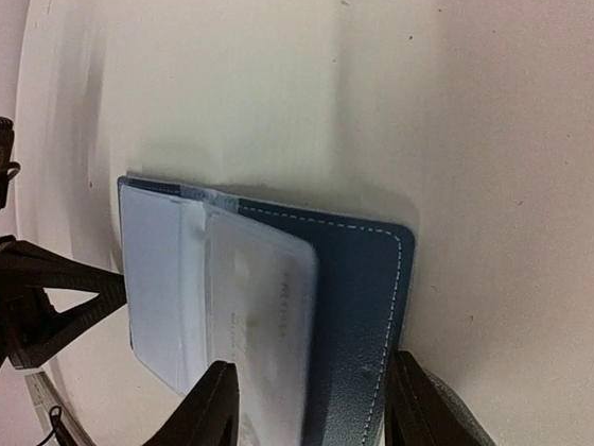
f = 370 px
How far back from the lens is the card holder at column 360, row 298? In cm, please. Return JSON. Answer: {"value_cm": 10.0}
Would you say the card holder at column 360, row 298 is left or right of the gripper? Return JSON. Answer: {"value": "right"}
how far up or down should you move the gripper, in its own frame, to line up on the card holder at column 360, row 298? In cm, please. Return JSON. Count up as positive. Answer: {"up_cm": 1.6}
